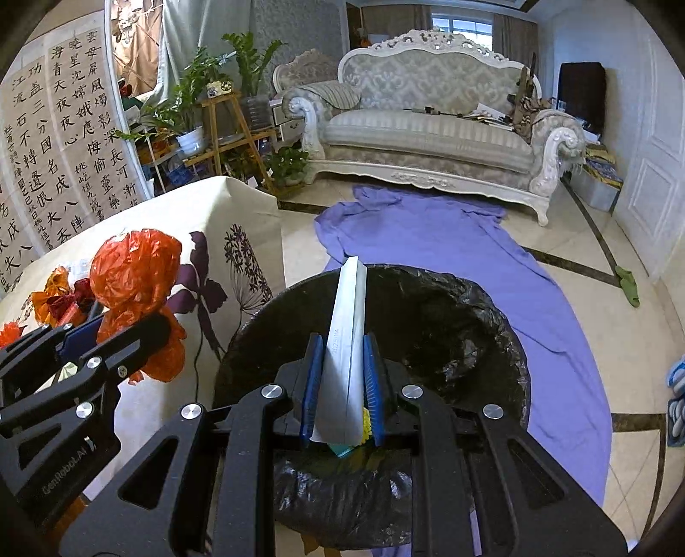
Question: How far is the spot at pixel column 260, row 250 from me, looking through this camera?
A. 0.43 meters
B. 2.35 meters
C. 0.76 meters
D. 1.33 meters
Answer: A. 0.43 meters

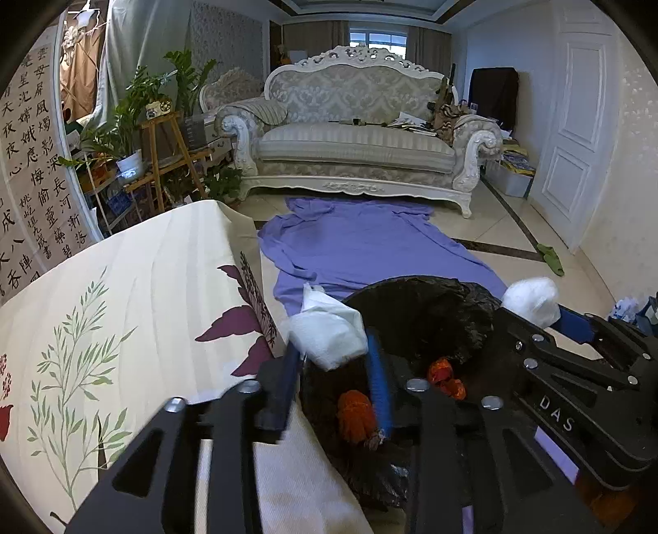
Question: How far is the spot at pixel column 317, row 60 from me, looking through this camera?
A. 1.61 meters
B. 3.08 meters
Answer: A. 1.61 meters

